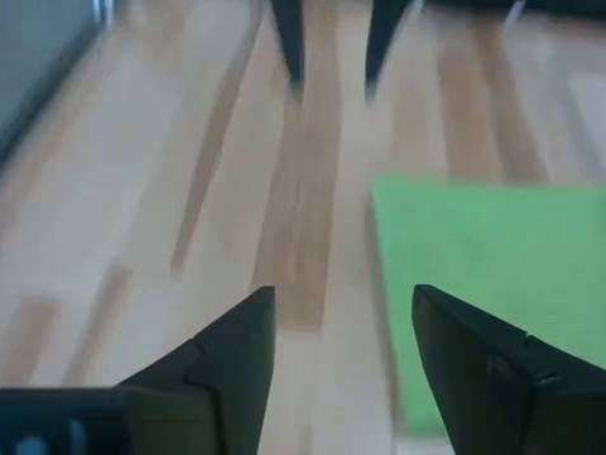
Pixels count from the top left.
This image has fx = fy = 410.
**Project the fingertip-to-towel at (520,273) vector onto the approach axis: how long is it? Use m. Roughly is fine.**
0.16 m

**The gripper needs to line up with the towel at (520,273); what side-to-side move does that take? Use m. Roughly is fine.**
right: 0.14 m

